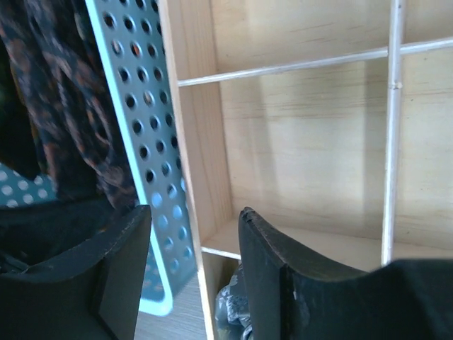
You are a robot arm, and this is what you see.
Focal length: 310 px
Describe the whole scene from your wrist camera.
My two dark gripper fingers reach in from the bottom of the view, over the edge of a pale wooden box with thin rods crossing it. To the left is a light blue panel with rows of round holes, with dark patterned fabric beyond it. Something clear and crinkled, like plastic, is tucked near the lower edge of the box.
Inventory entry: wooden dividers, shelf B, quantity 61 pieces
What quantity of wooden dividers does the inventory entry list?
61 pieces
how far in front of the tool tip is the pale wooden tray at pixel [299, 142], along the approach
(in centimetres) Leave out the unit.
6
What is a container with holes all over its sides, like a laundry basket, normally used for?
It is normally used for holding clothes or other items while letting air through.
distance left right from fingers to the pale wooden tray at pixel [299, 142]? (in centimetres)
right: 7
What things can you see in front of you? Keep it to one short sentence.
I can see a pale wooden box with thin metal rods across it, a light blue panel full of holes, some dark patterned fabric and a crinkled clear plastic item.
